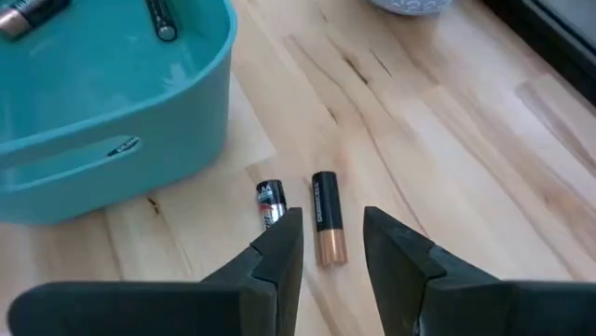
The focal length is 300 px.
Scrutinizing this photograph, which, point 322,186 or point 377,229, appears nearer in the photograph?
point 377,229

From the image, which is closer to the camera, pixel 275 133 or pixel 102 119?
pixel 102 119

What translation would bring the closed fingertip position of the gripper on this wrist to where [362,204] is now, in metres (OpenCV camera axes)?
(0.024, 0.001, 0.061)

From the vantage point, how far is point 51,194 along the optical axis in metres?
0.115

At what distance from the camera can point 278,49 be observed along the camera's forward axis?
0.217 metres

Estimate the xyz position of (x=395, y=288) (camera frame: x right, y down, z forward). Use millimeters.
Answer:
(23, 29, 74)

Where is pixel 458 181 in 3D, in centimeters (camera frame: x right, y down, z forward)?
(9.5, 0.7, 18.2)

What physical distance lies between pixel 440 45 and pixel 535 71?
7.5cm

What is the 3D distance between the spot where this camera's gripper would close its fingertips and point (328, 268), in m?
0.055

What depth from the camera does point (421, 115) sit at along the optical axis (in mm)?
202

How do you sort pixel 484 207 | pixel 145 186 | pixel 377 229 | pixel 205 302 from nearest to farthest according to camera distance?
pixel 205 302, pixel 377 229, pixel 145 186, pixel 484 207

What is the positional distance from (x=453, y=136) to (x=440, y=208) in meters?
0.053

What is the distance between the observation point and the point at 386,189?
0.578 feet

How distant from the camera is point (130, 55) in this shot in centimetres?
20.0

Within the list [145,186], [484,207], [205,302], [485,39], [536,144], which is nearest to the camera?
[205,302]

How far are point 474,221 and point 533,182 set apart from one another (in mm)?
52

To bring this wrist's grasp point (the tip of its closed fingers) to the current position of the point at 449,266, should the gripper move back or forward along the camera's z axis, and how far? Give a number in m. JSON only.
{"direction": "back", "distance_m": 0.045}

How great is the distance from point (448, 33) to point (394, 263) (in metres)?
0.233

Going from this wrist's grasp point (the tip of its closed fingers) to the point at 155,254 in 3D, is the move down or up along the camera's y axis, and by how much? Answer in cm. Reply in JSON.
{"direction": "down", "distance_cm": 2.4}

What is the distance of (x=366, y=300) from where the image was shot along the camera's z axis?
0.488 ft

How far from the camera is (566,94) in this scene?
221 mm

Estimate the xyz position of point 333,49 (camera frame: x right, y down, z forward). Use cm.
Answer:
(2.4, -8.8, 22.2)

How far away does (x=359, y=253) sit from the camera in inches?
6.22

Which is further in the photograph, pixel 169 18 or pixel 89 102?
pixel 169 18

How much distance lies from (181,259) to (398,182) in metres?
0.126

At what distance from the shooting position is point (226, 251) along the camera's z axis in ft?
0.504

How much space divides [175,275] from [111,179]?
0.055m
